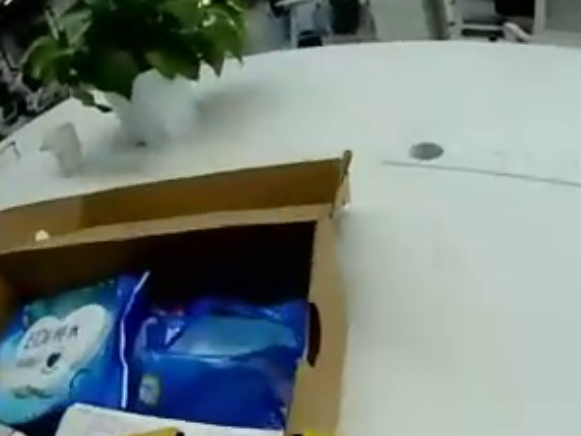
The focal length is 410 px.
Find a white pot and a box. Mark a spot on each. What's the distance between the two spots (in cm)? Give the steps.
White pot: at (163, 109), depth ≈ 65.3 cm
Box: at (248, 234), depth ≈ 22.9 cm
Difference across the image ≈ 25.5 cm
Depth difference = 65.3 − 22.9 = 42.4 cm
Distance = √(difference across the image² + depth difference²) = √(25.5² + 42.4²) = 49.5 cm
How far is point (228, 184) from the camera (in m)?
0.391
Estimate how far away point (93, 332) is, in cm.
25.4
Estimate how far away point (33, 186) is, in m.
0.753
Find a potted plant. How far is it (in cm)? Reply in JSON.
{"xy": [132, 45], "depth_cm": 54.1}
